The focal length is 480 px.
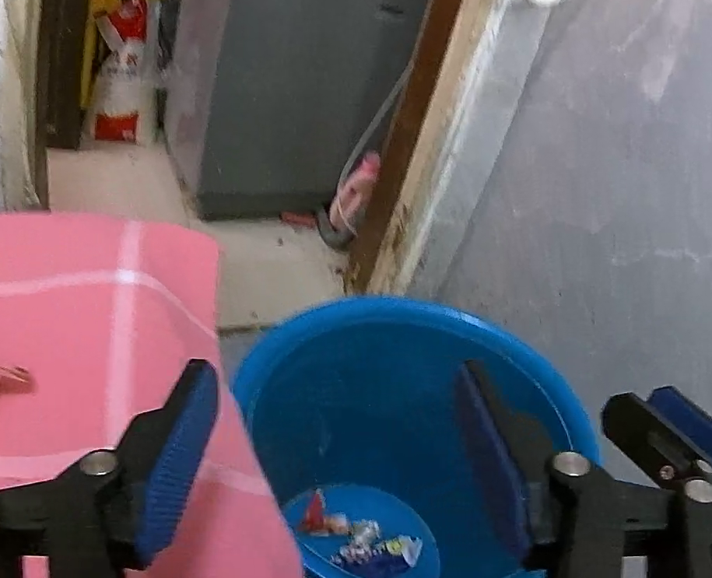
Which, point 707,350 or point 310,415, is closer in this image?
point 310,415

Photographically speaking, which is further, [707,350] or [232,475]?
[707,350]

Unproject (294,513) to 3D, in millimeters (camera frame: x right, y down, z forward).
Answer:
(-65, 253, 492)

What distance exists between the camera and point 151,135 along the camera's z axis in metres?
1.410

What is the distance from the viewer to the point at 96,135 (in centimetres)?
132.5

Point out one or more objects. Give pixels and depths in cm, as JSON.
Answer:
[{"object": "grey appliance", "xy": [313, 50], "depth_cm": 96.8}, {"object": "pink checked cloth", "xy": [17, 283], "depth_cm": 20.0}, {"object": "white sack", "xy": [125, 72], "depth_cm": 123.7}, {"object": "blue bucket", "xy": [376, 369], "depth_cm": 43.6}]

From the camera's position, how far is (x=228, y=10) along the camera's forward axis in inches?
32.35

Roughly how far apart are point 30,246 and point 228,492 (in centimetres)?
17.8

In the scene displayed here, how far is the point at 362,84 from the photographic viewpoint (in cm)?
108.3

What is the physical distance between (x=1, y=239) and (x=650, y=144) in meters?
0.746

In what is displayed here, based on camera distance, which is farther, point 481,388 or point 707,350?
point 707,350

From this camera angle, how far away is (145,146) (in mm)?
1385

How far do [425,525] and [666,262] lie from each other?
0.474 meters

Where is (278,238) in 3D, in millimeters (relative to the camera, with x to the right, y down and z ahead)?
(-195, -127, 1195)

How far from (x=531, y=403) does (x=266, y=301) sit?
2.376 ft

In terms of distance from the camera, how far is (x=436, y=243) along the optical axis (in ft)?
3.159

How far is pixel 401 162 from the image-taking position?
35.38 inches

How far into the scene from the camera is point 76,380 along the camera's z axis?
16.5cm
